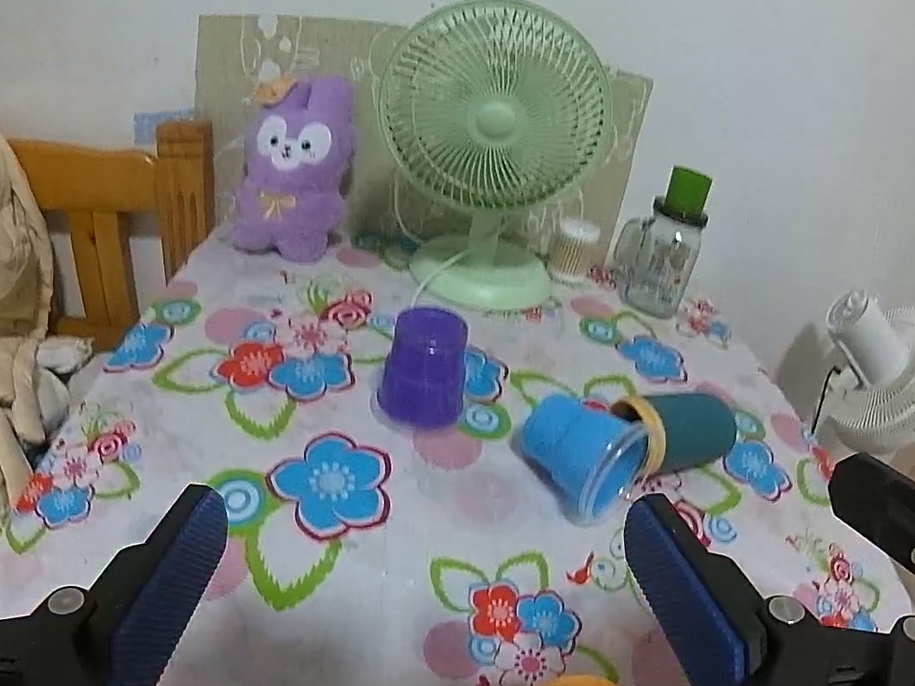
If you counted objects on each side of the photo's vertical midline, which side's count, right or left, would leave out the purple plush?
Right.
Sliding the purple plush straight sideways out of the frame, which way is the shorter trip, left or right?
Left.
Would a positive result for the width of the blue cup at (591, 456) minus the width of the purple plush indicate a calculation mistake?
Yes.
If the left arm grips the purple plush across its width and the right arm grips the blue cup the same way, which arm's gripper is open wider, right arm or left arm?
Left arm.
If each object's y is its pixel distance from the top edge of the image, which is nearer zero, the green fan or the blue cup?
The green fan.
